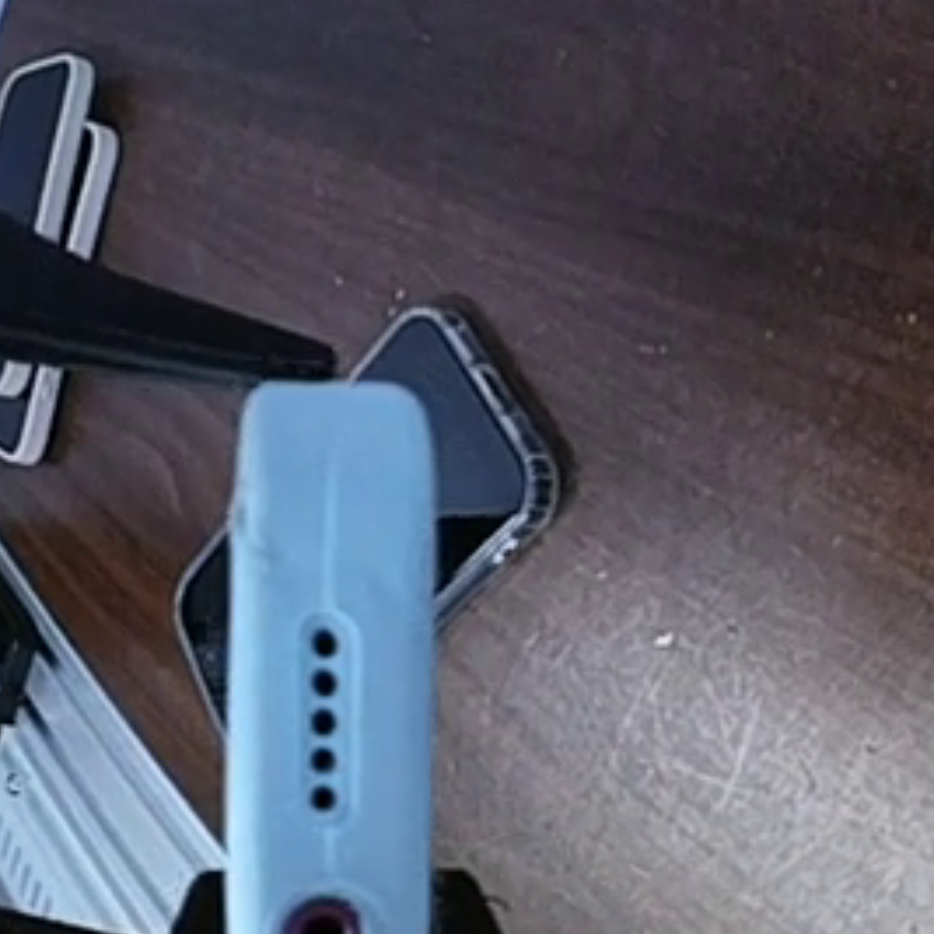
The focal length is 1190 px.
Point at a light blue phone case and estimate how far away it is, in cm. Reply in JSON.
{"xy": [330, 739], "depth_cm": 6.4}
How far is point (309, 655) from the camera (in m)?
0.065
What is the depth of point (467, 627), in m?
0.309
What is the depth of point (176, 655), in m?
0.407
